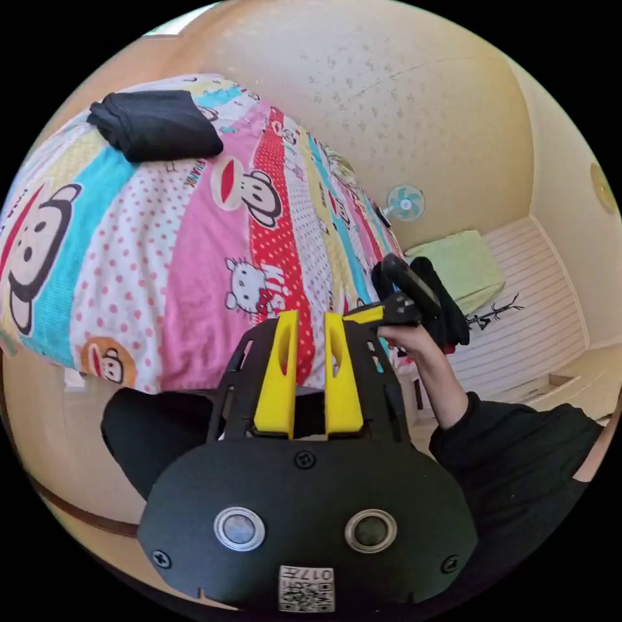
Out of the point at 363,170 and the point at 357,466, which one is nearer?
the point at 357,466

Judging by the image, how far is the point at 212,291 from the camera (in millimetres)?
225

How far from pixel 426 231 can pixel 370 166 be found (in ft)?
4.05

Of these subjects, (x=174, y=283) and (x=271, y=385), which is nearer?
(x=271, y=385)

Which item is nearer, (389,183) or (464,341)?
(464,341)

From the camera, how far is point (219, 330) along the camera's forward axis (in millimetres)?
222

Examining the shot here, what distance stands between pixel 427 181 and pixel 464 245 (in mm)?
1054

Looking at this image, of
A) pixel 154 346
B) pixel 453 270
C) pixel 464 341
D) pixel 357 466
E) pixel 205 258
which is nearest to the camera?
pixel 357 466

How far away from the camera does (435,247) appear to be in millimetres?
2092

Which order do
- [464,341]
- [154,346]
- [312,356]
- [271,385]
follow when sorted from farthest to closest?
[464,341] → [312,356] → [154,346] → [271,385]

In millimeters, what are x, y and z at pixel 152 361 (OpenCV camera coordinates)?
(-181, 49, 155)

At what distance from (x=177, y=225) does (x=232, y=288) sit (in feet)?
0.43

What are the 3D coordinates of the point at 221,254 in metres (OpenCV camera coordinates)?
(-0.140, -0.098, 0.251)

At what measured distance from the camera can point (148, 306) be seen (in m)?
0.15

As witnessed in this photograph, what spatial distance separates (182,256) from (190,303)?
0.227ft

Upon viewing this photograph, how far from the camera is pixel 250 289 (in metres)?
0.27

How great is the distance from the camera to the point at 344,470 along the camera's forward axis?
4.3 centimetres

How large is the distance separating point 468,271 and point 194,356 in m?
2.72

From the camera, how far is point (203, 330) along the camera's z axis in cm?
20.6

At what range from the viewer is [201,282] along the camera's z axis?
216 mm

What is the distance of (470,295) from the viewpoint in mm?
1743

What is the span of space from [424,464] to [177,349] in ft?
0.79

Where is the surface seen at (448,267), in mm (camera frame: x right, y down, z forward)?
(1754, -656, 1959)
